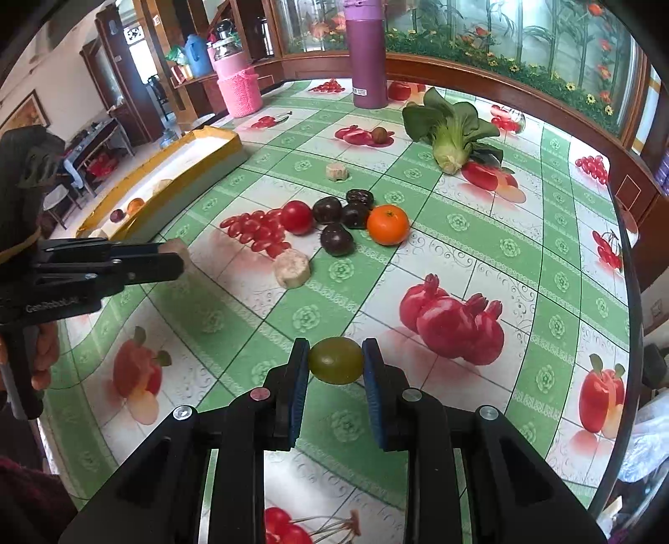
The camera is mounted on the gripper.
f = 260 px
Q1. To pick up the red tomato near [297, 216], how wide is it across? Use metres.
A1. around 0.028 m

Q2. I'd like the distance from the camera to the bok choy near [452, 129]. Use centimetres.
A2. around 24.0 cm

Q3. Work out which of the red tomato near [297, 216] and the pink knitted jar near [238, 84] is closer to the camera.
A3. the red tomato

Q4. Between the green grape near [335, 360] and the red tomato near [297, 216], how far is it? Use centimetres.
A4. around 13.9 cm

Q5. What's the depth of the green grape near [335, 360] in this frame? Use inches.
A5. around 4.2 in

